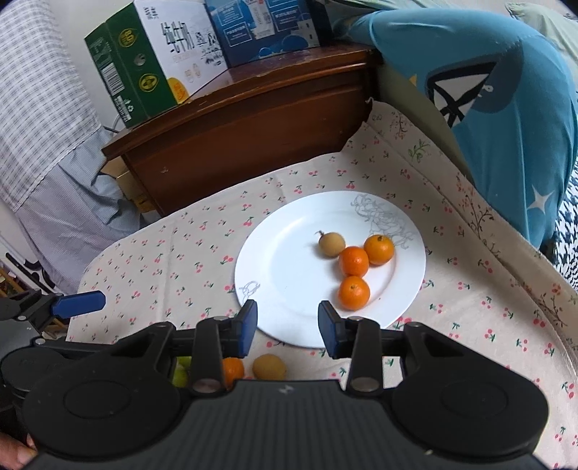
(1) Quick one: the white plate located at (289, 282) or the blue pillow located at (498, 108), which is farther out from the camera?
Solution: The white plate
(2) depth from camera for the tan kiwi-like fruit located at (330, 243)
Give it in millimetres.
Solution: 275 mm
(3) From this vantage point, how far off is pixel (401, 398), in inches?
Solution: 1.9 in
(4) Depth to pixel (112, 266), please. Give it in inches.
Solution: 15.9 in
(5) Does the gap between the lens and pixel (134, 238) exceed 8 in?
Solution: Yes
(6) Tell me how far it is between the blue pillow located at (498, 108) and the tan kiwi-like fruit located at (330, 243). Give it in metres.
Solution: 0.205 m
